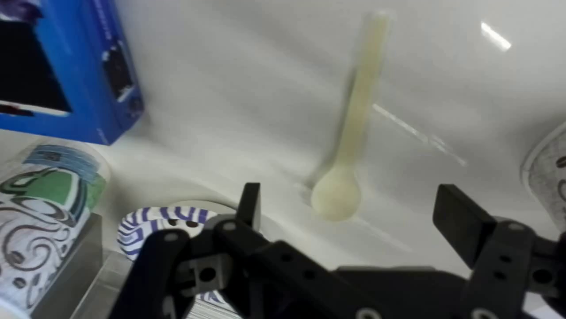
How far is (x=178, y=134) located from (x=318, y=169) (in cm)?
10.2

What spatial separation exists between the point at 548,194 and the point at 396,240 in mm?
108

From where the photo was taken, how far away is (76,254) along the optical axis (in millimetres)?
306

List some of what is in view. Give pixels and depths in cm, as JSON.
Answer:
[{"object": "spoon", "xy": [351, 133], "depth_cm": 20.1}, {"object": "blue box", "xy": [73, 75], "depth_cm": 15.5}, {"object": "tabletop", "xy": [230, 89], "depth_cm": 19.5}, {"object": "handle", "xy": [368, 75], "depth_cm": 17.3}]

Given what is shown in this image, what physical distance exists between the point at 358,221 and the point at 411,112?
0.355 feet

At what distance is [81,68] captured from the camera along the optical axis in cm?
15.4

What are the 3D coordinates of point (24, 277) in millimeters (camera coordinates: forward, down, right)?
(190, 68, -153)

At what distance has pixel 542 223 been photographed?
0.225 meters

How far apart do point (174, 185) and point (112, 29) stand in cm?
13.4

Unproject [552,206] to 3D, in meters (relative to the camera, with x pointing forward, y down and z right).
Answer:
(0.198, 0.028, 0.163)

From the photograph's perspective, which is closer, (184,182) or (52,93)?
(52,93)

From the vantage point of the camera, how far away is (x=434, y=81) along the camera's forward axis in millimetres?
169

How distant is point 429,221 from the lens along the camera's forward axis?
0.244 metres

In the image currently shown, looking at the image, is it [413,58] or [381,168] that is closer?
[413,58]

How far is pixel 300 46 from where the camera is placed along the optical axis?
16.9 cm

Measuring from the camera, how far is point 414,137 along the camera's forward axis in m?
0.195

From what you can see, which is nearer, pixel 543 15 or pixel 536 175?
pixel 543 15

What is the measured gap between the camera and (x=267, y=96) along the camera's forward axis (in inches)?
7.63
